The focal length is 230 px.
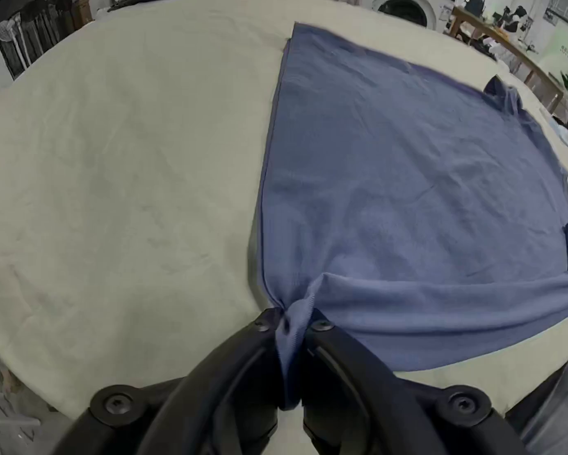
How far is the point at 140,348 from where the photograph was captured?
0.397 feet

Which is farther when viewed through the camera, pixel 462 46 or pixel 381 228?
pixel 462 46

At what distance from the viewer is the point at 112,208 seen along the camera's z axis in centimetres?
14.4

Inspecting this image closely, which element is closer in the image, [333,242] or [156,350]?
[156,350]

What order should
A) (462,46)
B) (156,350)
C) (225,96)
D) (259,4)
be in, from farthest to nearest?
(462,46) > (259,4) > (225,96) > (156,350)

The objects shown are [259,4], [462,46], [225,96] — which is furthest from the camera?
[462,46]

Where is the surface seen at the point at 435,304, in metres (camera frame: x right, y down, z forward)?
(0.103, 0.055, 0.134)

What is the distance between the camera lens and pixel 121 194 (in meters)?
0.149

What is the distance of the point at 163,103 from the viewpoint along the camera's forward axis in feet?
0.637

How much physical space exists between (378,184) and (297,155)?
7.4cm

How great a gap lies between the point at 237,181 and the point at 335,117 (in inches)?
4.88

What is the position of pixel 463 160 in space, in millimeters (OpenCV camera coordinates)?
(218, -77, 221)

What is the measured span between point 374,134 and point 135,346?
273mm

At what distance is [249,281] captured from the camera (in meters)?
0.148

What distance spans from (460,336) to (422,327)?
1.68 inches

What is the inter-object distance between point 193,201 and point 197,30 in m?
0.363

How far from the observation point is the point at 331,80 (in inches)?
9.61

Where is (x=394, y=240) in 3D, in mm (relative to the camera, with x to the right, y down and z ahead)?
(87, 12, 172)

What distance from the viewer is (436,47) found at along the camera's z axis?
457 mm

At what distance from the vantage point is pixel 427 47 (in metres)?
0.433

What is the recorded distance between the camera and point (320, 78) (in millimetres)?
242

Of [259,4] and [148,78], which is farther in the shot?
[259,4]

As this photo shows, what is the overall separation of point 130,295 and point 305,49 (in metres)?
0.356
